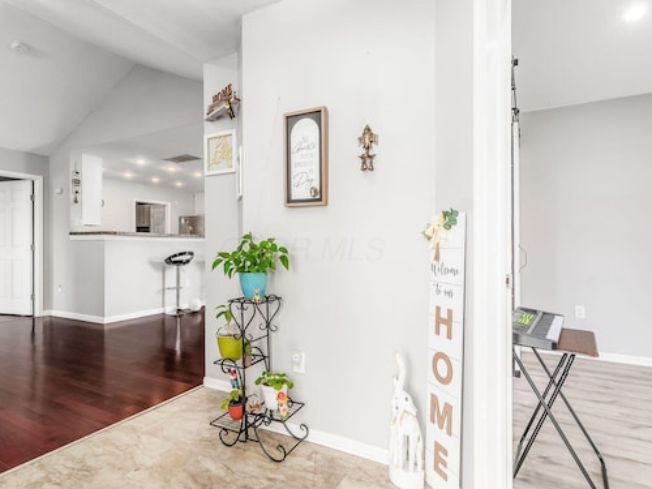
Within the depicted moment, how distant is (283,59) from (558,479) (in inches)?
104

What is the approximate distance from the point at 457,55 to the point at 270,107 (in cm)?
109

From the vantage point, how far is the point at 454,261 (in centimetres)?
161

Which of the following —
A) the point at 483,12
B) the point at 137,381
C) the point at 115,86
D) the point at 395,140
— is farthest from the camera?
the point at 115,86

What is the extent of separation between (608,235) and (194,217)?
836 centimetres

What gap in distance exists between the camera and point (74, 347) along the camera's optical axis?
3.76 metres

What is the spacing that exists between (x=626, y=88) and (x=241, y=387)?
13.1 feet

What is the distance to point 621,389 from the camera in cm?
291

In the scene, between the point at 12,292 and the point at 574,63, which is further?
the point at 12,292

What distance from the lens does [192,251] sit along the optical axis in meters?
6.15

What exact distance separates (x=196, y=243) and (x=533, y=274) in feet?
16.3

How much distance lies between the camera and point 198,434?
6.84ft

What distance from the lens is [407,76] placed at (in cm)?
186

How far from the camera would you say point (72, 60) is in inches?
164

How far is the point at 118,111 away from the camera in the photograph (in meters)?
4.75

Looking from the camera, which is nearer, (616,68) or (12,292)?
(616,68)

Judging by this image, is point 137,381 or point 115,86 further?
point 115,86

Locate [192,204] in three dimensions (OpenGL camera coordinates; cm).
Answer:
(-364, 109, -959)

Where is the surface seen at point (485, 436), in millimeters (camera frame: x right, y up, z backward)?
(626, -760, -1479)

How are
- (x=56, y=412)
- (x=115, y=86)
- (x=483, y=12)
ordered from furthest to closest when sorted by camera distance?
(x=115, y=86) → (x=56, y=412) → (x=483, y=12)

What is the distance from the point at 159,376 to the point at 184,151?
11.5 feet

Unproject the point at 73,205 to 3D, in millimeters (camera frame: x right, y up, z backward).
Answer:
(-3868, 597, -5298)

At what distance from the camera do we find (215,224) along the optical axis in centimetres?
287
